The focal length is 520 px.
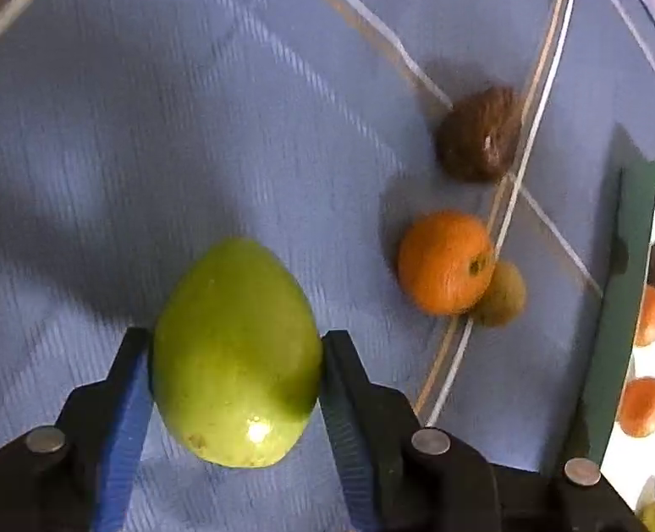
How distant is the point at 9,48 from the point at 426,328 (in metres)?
0.172

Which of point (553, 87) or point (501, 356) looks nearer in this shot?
point (501, 356)

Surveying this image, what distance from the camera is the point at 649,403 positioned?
26.3cm

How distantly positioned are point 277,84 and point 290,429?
110 mm

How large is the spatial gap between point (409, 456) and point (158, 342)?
62mm

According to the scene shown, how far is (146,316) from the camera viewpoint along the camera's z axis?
140 millimetres

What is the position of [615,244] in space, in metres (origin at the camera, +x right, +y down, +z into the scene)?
(0.176, -0.008, 0.282)

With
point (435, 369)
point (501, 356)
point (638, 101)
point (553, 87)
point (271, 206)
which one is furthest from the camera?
point (638, 101)

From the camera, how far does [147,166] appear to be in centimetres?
14.0

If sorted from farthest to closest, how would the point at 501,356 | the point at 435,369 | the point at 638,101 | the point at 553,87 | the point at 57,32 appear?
the point at 638,101
the point at 553,87
the point at 501,356
the point at 435,369
the point at 57,32

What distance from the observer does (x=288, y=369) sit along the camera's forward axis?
4.23 inches

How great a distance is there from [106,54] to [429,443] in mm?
132

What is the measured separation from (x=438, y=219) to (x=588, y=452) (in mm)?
163

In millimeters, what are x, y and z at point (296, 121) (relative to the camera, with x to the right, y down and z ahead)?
(-10, -48, 167)

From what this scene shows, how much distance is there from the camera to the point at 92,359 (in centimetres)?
13.1

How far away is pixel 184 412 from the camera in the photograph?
0.105 metres

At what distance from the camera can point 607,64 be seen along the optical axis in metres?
0.298

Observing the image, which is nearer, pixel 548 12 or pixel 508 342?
pixel 508 342

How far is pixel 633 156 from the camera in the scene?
30.8 centimetres

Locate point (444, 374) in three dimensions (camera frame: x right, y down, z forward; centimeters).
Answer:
(4.8, 4.3, 20.2)

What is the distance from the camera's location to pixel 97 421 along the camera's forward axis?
0.262ft

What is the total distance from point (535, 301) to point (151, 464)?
184mm
